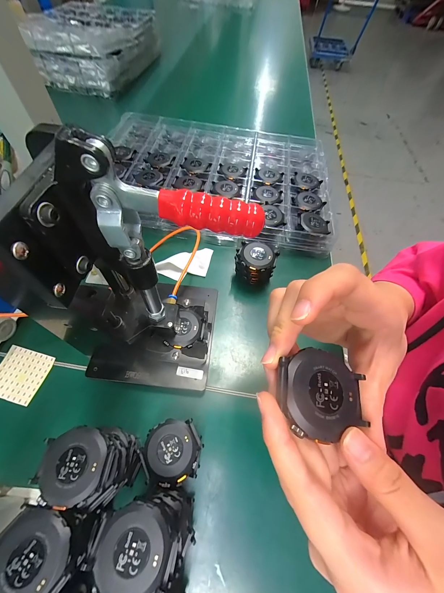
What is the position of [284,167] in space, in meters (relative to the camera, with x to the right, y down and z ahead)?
(0.121, -0.248, 0.449)

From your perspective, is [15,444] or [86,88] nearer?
[15,444]

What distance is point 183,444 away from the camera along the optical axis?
0.703 ft

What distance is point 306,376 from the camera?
0.13 m

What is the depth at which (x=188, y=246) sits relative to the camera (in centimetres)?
39.8

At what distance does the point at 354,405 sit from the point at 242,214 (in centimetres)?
12.5

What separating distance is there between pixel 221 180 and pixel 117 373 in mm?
362

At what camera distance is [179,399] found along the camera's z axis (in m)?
0.27

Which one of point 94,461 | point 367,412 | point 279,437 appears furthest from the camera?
point 94,461

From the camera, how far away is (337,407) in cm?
12.7

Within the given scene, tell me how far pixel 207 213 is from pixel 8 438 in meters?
0.31

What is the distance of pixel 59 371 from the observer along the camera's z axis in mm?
277

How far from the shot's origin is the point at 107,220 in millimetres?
134

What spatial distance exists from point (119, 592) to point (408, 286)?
1.225 feet

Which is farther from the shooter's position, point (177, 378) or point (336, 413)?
point (177, 378)

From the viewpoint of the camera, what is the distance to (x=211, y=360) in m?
0.29

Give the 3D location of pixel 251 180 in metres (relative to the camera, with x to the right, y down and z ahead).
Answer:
(0.054, -0.212, 0.425)

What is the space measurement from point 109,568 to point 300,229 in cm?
40.7

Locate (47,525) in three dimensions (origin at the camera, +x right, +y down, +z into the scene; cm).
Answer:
(-11.6, 15.2, 15.5)

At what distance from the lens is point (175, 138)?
508 millimetres

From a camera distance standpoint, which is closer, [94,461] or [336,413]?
[336,413]

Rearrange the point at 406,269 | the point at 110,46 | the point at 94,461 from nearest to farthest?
the point at 94,461, the point at 406,269, the point at 110,46

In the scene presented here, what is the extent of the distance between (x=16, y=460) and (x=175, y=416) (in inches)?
6.21
